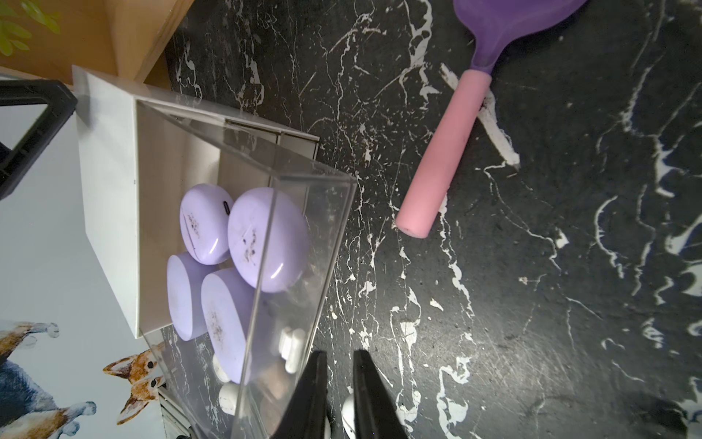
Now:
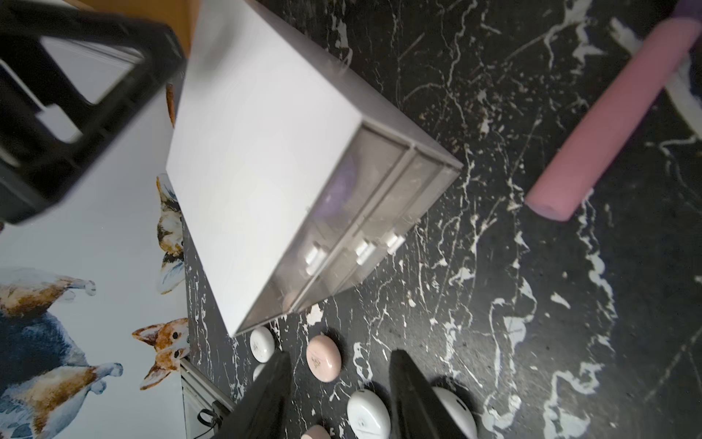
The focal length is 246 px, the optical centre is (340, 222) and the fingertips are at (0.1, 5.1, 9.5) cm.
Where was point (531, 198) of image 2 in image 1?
[398, 219]
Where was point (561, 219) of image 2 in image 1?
[420, 237]
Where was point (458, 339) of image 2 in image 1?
[371, 345]
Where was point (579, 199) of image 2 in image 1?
[432, 218]
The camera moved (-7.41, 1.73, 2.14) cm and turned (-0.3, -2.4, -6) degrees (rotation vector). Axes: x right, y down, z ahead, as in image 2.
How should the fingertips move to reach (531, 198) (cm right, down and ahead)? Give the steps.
Match in image 1: (398, 219)
Lens distortion: small
Corrected for the turn = (398, 219) rotated by (0.3, 2.4, 6) degrees = (409, 224)
Disparity in x = 409 − 531 = -122 px
Pixels from centre = 409 − 340 = 69 px
Depth = (focal length × move right − pixels from centre × move ahead) / disparity = (246 × (-7.41) − 69 × 2.14) / (-122) = (-1822.86 − 147.66) / (-122) = -1970.52 / (-122) = 16.2 cm
Right of the camera = (x − centre x) × depth / focal length = (531 − 340) × 16.2 / 246 = 12.6 cm
Down from the camera = (y − centre y) × depth / focal length = (198 − 222) × 16.2 / 246 = -1.6 cm
Offset = (right, down, depth) − fingertips = (12.6, -1.6, 16.2) − (0.1, 5.1, 9.5) = (12.5, -6.7, 6.7) cm
Is that point where the fingertips would close? no
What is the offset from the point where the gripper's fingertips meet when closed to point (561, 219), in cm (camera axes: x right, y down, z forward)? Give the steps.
Match in image 1: (420, 237)
Lens distortion: small
Corrected for the turn = (420, 237) rotated by (0.3, 2.4, 6) degrees = (430, 245)
Disparity in x = 430 − 561 = -131 px
Pixels from centre = 430 − 340 = 90 px
Depth = (focal length × move right − pixels from centre × move ahead) / disparity = (246 × (-7.41) − 90 × 2.14) / (-131) = (-1822.86 − 192.6) / (-131) = -2015.46 / (-131) = 15.4 cm
Right of the camera = (x − centre x) × depth / focal length = (561 − 340) × 15.4 / 246 = 13.8 cm
Down from the camera = (y − centre y) × depth / focal length = (219 − 222) × 15.4 / 246 = -0.2 cm
Offset = (right, down, depth) − fingertips = (13.8, -0.2, 15.4) − (0.1, 5.1, 9.5) = (13.7, -5.3, 5.9) cm
Is that point where the fingertips would close? no
